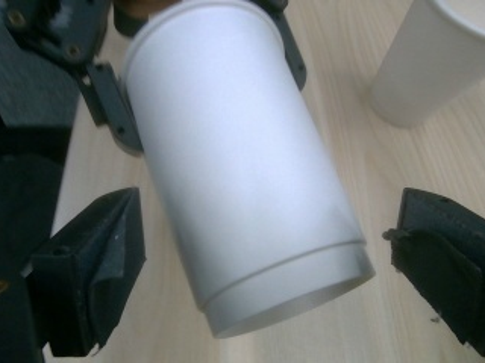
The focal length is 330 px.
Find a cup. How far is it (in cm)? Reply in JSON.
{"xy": [244, 173], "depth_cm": 10.6}
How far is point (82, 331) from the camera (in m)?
0.06
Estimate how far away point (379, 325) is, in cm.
22.0
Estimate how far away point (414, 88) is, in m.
0.26
